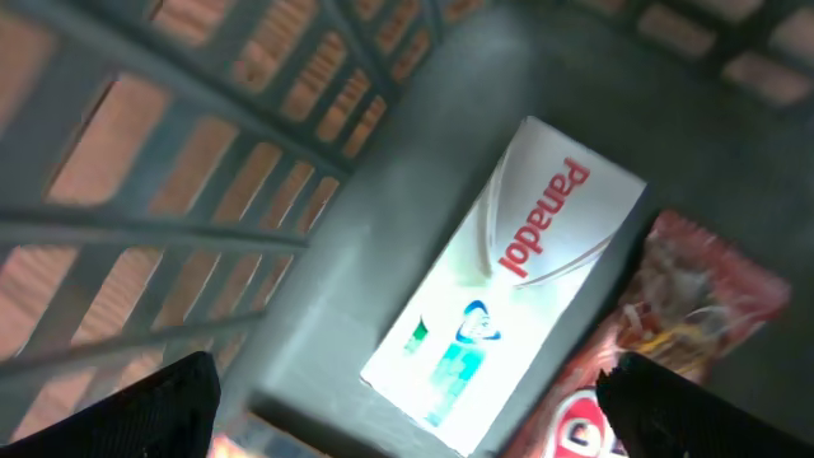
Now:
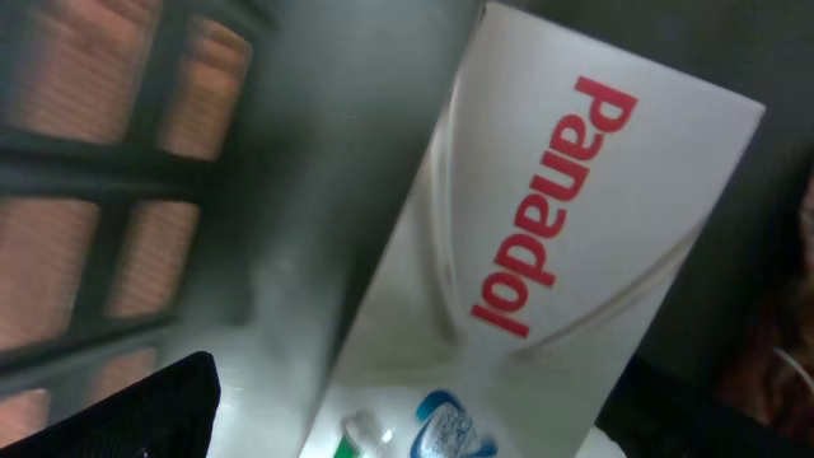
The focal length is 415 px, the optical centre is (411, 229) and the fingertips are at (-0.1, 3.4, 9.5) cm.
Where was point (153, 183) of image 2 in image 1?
[315, 154]
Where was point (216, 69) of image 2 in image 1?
[364, 125]
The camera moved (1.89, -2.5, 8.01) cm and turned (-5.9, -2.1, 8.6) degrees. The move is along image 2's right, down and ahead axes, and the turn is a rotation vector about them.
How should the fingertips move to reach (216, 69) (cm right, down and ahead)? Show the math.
Same point in image 1: (364, 125)
Lens distortion: small
Without the rotation = (364, 125) rotated by (5.9, 2.1, -8.6) degrees = (359, 86)
Disparity in x = 359 − 216 = 143 px
Pixels from centre = 359 − 411 = -52 px
Depth = (focal length × move right − pixels from centre × move ahead) / disparity = (415 × 1.89 − (-52) × 8.01) / 143 = (784.35 − (-416.52)) / 143 = 1200.87 / 143 = 8.4 cm
Right of the camera = (x − centre x) × depth / focal length = (216 − 411) × 8.4 / 415 = -3.9 cm
Down from the camera = (y − centre y) × depth / focal length = (69 − 229) × 8.4 / 415 = -3.2 cm
Offset = (right, down, depth) − fingertips = (-3.9, -3.2, 8.4) − (-0.1, 3.4, 9.5) = (-3.8, -6.6, -1.1) cm
Would the fingertips close on that exact spot? no
